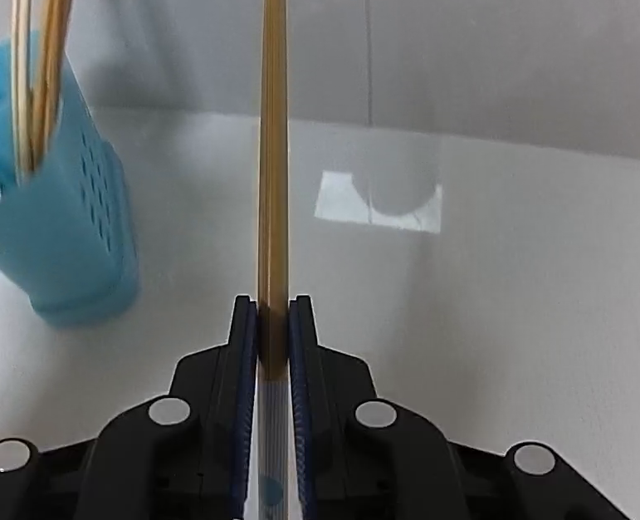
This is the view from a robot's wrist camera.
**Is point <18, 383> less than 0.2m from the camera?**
no

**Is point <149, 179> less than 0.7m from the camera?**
yes

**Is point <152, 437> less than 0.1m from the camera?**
yes

